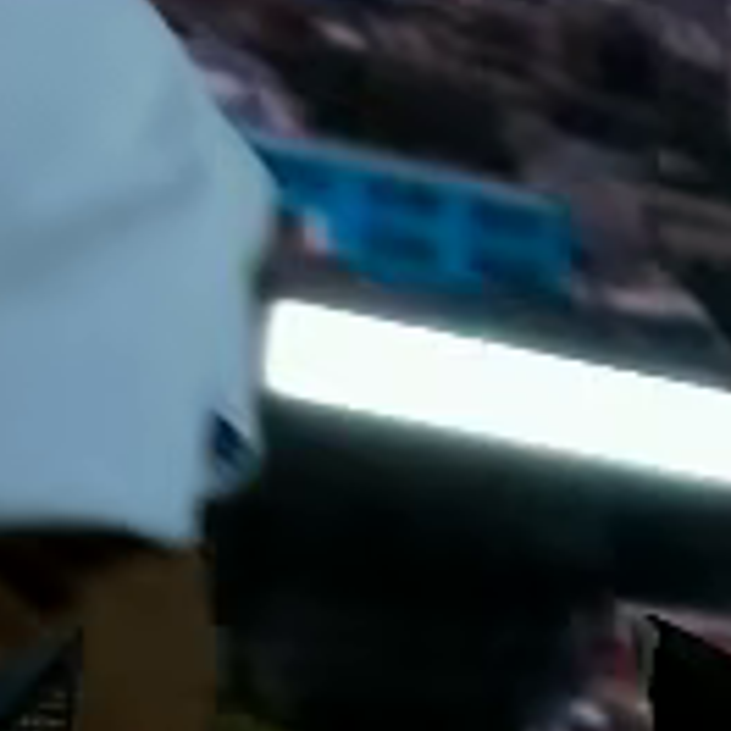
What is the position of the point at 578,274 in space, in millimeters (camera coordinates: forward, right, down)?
(459, 73, -31)

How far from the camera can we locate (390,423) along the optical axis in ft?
1.411

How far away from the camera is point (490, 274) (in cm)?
44.9

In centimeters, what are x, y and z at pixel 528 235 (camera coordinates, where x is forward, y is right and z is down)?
(45.5, 5.5, -4.4)

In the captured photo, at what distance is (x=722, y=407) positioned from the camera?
0.468m

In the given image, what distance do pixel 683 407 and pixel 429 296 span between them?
100 mm

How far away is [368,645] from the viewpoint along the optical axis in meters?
0.415

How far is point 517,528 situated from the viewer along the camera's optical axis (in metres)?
0.438

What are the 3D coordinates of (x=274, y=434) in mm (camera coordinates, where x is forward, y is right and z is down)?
(418, -29, 22)

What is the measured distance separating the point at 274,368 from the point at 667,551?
150mm

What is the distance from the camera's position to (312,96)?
0.440 m

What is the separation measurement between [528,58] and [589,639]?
0.199 m

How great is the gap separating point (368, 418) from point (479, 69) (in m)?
0.127

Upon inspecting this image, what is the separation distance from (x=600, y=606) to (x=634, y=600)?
0.50 inches

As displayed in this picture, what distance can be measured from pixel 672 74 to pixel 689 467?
140 mm

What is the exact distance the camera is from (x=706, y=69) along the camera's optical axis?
48.5cm

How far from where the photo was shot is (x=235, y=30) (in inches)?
17.14

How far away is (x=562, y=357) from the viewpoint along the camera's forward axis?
17.82 inches
